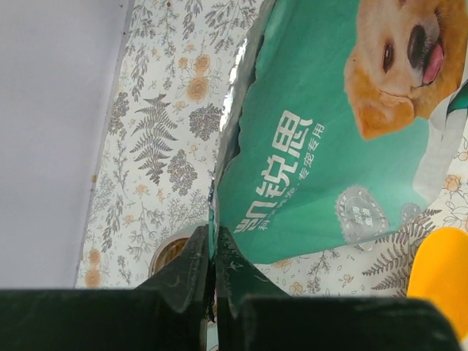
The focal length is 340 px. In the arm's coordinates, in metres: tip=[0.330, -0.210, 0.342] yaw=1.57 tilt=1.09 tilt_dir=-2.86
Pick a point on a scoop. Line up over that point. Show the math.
Scoop: at (446, 275)
Where the gripper would land: (337, 240)
Error right in the picture ≈ 0.112 m
Error up in the picture ≈ -0.038 m
Picture right, in the arm's axes = (cos(yaw), sin(yaw)) = (cos(1.57), sin(1.57)) = (0.001, 1.000)
Picture up, in the arm's axes = (-sin(yaw), cos(yaw)) = (-1.000, 0.001)
Move = error right × picture right + error up × picture up = 0.112 × (0.001, 1.000) + (-0.038) × (-1.000, 0.001) = (0.038, 0.112) m
New position = tip + move = (0.330, -0.210) + (0.038, 0.112) = (0.368, -0.098) m
Length of the move = √(0.038² + 0.112²) = 0.118 m
Lined up before the move (within 0.02 m)? 0.118 ≥ 0.02, so no
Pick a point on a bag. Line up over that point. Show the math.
Bag: at (350, 98)
Where the gripper would land: (337, 240)
Error right in the picture ≈ 0.055 m
Error up in the picture ≈ 0.068 m
Picture right, in the arm's axes = (cos(yaw), sin(yaw)) = (cos(1.57), sin(1.57)) = (0.001, 1.000)
Picture up, in the arm's axes = (-sin(yaw), cos(yaw)) = (-1.000, 0.001)
Move = error right × picture right + error up × picture up = 0.055 × (0.001, 1.000) + 0.068 × (-1.000, 0.001) = (-0.068, 0.055) m
New position = tip + move = (0.330, -0.210) + (-0.068, 0.055) = (0.262, -0.155) m
Length of the move = √((-0.068)² + 0.055²) = 0.087 m
Lined up before the move (within 0.02 m)? 0.087 ≥ 0.02, so no
